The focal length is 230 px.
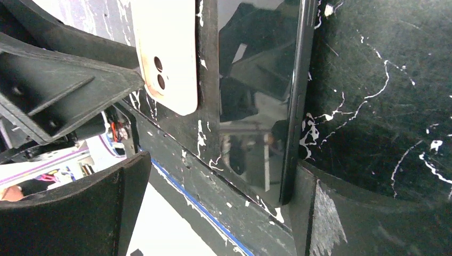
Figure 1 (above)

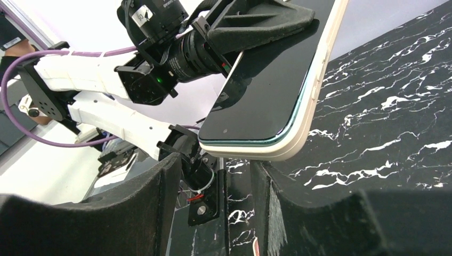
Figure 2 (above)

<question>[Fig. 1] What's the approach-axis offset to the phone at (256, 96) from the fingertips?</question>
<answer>The phone at (256, 96): 1.6 cm.</answer>
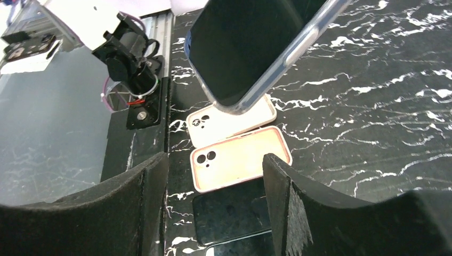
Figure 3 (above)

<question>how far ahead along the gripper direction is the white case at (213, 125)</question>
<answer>18.7 cm or so.</answer>
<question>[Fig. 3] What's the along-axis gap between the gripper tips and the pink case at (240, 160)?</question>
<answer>11.3 cm.</answer>
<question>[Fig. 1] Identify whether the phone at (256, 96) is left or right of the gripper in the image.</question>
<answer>Right, judging by the image.</answer>
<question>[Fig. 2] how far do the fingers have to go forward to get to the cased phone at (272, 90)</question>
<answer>It's 1.7 cm.</answer>
